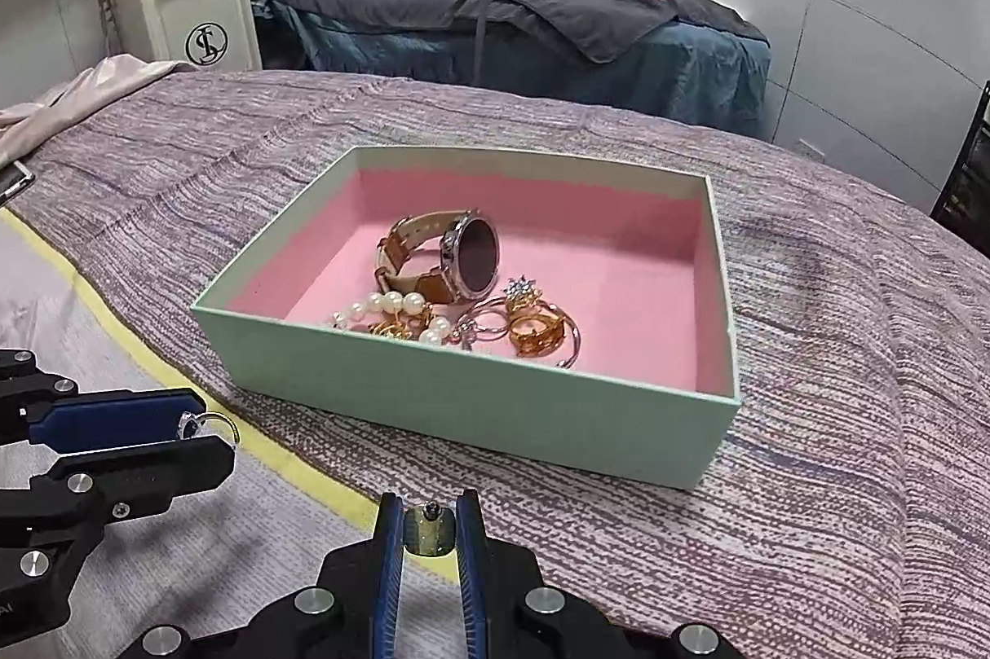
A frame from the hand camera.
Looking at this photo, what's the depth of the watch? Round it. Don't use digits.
twenty-two centimetres
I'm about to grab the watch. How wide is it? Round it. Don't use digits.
six centimetres
